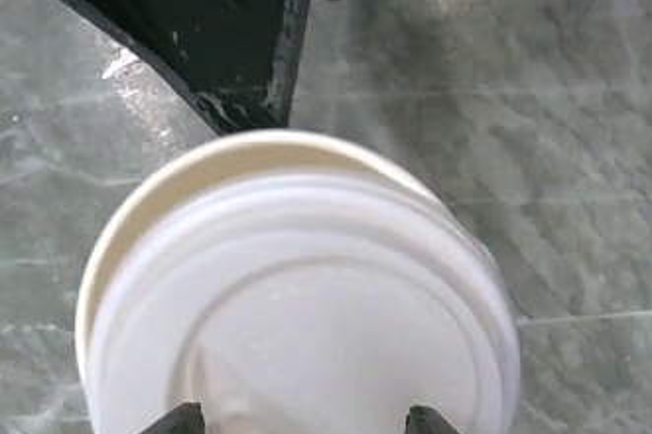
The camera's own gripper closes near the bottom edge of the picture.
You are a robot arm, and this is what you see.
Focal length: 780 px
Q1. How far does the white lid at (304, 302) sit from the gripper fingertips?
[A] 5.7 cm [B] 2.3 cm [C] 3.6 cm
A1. B

